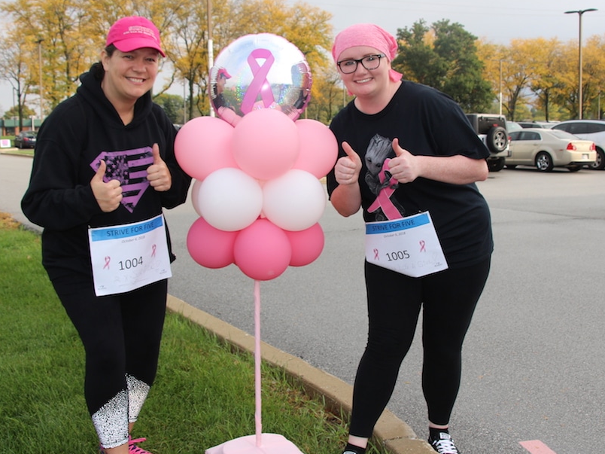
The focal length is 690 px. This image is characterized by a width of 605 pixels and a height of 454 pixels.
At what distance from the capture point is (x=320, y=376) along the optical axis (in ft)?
12.4

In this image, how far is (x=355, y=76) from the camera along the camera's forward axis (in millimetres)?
2496

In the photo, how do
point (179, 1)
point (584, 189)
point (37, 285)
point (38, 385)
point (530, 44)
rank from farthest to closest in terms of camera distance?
point (530, 44), point (179, 1), point (584, 189), point (37, 285), point (38, 385)

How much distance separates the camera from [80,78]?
2560 millimetres

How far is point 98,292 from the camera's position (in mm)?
2483

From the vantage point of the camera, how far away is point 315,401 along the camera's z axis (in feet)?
11.5

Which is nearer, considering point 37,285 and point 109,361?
point 109,361

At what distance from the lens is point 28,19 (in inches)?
1677

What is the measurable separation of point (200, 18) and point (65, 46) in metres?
8.32

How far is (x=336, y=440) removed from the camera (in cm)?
304

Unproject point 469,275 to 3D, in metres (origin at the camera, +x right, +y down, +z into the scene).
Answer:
(0.63, 0.19, 2.59)

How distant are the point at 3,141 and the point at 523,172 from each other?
132ft

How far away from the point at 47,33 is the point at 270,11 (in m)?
13.6

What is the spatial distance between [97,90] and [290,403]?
1.79 meters

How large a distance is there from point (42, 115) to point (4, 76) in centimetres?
446

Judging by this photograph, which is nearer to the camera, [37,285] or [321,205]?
[321,205]

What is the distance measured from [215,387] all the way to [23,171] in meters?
22.0

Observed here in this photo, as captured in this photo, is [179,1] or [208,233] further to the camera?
[179,1]

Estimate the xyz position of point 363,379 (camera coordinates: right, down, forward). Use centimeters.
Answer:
(24, 60, 270)

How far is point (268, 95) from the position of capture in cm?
269

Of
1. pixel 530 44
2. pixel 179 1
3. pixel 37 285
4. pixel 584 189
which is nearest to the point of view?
pixel 37 285

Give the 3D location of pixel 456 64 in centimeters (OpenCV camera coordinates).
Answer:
(1295, -1368, 5723)

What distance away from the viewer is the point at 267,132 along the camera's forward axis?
246 centimetres
